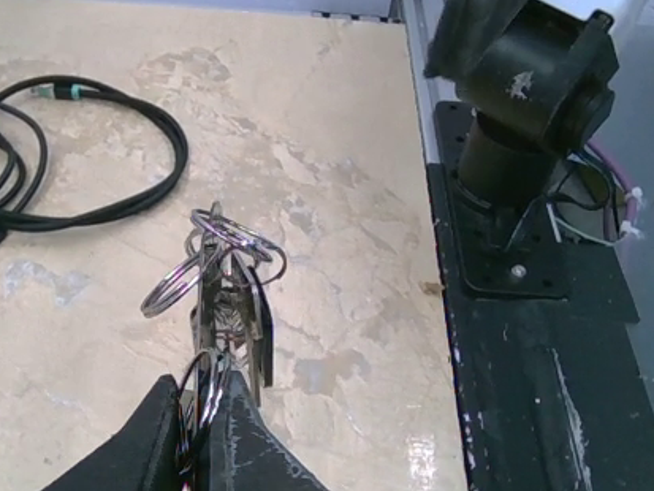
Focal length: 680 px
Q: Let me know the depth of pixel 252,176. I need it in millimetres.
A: Around 519 mm.
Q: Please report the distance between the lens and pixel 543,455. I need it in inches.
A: Depth: 15.6 in.
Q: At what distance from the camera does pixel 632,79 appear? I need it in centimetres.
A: Close to 65.2 cm.
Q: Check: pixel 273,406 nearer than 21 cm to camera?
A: Nope.
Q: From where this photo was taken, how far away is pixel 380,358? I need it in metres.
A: Maybe 0.427 m.
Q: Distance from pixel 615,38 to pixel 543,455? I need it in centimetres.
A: About 23.9 cm, straight-line.
